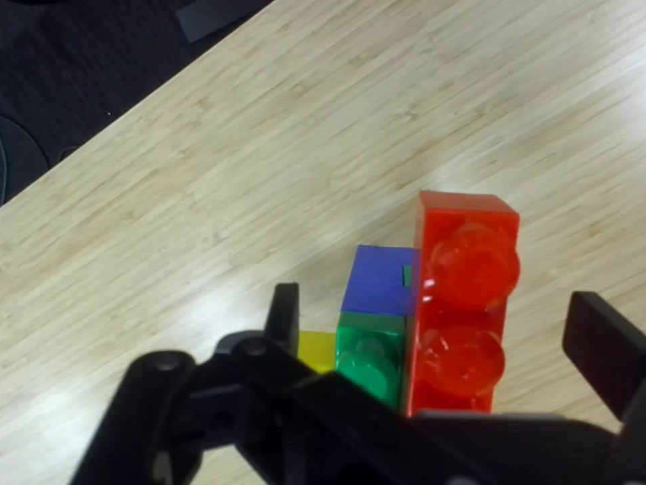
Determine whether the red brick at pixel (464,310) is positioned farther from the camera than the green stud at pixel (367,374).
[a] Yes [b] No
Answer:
[b]
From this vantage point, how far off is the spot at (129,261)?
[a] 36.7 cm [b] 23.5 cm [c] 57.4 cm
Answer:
[a]
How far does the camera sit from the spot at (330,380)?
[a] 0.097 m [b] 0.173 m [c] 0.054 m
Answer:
[a]
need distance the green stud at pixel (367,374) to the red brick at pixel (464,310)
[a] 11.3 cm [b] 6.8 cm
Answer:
[b]
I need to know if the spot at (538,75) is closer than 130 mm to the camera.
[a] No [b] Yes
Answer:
[a]
